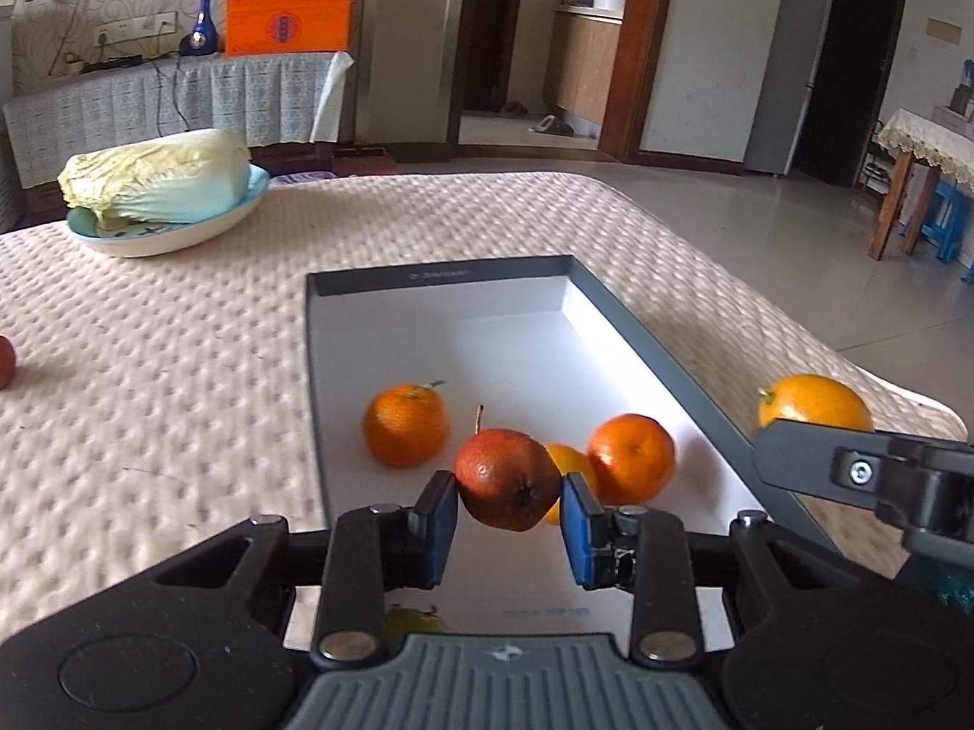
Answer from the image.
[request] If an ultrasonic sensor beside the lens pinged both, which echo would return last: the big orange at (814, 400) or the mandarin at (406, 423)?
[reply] the mandarin
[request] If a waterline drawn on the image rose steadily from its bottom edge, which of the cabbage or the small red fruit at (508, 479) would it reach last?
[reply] the cabbage
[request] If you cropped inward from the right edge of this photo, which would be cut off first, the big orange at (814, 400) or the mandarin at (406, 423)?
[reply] the big orange
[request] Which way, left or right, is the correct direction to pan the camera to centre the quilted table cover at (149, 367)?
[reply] left
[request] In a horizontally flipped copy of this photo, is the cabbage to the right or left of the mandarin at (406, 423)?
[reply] right
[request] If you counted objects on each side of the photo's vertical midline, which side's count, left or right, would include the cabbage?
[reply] left
